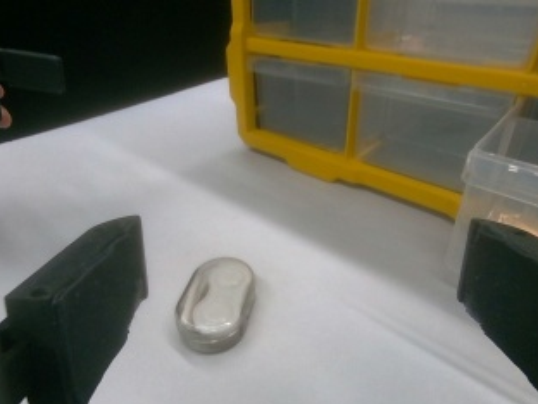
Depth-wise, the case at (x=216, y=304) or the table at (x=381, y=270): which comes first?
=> the case
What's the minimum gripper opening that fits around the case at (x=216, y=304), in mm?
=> ~42 mm
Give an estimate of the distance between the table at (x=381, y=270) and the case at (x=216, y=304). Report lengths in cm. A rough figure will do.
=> ~12 cm
